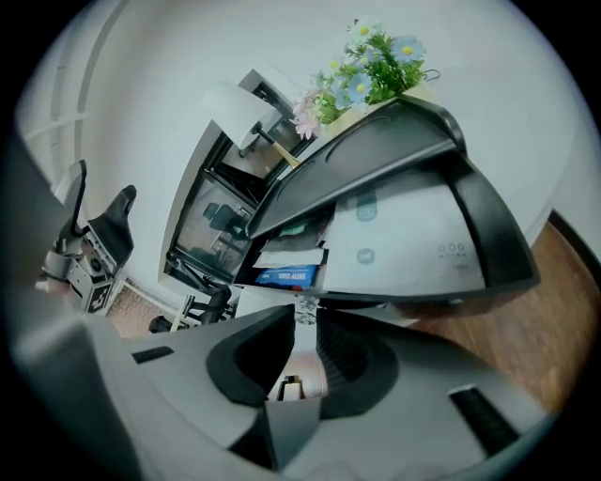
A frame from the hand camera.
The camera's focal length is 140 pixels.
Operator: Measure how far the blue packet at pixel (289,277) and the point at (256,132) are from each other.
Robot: 420 mm.
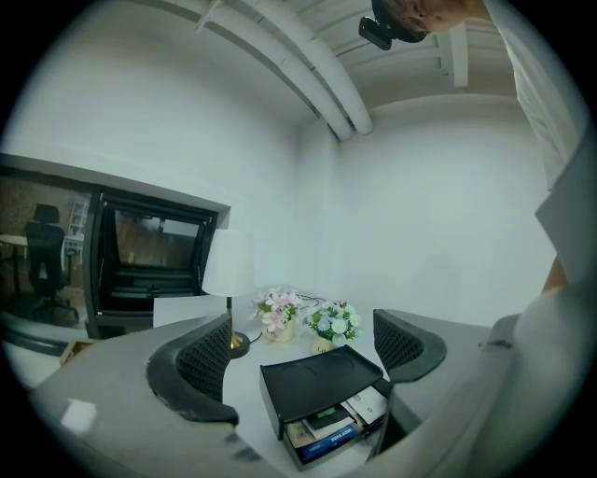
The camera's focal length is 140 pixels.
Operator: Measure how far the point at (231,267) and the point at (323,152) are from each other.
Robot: 1308 mm.
